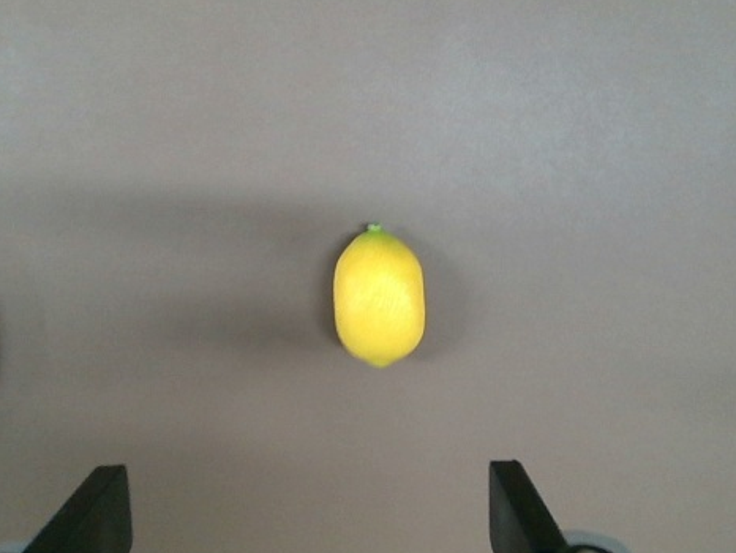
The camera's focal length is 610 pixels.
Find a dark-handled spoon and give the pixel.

No dark-handled spoon visible.

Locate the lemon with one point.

(379, 297)

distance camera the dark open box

Not in view.

